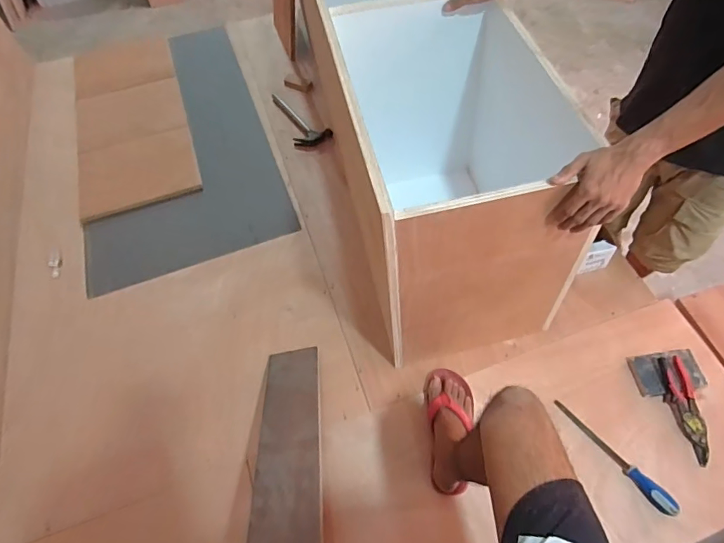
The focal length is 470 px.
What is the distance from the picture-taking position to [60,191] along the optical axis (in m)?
1.851

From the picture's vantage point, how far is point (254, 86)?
193.8 cm

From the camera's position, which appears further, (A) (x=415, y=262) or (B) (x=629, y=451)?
(B) (x=629, y=451)

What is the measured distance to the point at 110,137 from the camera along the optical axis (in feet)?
5.935

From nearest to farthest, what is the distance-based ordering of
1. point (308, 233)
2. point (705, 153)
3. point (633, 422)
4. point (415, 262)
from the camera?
point (415, 262) → point (705, 153) → point (633, 422) → point (308, 233)

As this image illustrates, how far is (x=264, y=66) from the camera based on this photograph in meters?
1.968

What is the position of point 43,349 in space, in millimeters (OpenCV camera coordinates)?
(-824, 204, 1327)

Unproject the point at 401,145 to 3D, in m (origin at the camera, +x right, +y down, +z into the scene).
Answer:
(0.116, -0.361, 1.356)

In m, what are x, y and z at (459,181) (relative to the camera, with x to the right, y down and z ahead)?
(0.308, -0.283, 1.472)

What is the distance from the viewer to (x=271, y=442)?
0.973 metres

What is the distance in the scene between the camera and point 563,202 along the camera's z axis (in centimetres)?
75.2

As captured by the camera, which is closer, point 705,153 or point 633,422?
point 705,153

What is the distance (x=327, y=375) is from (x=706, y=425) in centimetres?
88.3

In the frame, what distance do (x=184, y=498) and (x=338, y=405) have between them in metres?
0.380

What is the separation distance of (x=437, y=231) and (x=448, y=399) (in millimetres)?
479

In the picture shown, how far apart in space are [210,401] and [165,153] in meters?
0.950

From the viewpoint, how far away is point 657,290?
5.565 ft

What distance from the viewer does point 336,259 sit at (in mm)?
1377

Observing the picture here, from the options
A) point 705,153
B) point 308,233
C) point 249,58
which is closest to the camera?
point 705,153

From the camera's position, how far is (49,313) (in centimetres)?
140.0

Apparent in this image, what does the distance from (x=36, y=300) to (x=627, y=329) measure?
1616 mm

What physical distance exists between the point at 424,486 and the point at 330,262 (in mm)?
645

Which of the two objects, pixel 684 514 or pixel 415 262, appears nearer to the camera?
pixel 415 262
